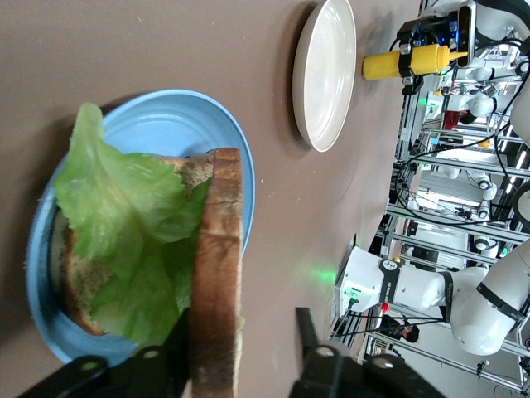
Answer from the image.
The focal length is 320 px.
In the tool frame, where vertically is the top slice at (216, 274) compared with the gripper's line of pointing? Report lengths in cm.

3.7 up

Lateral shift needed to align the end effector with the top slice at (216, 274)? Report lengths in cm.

1.0 left

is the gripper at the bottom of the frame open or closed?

Open, jaws apart

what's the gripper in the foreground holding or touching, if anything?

Its left finger is right up against the bread slice, but nothing is clamped between the two fingers.

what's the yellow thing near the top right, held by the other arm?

a yellow squeeze bottle

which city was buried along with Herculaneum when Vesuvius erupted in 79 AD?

Pompeii was buried in that eruption.

